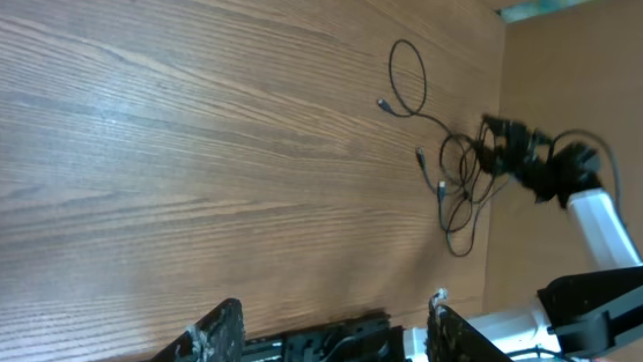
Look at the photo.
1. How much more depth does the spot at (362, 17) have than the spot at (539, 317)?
23.2 cm
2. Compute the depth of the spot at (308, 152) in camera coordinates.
61.1 cm
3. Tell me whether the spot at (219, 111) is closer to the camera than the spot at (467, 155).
yes
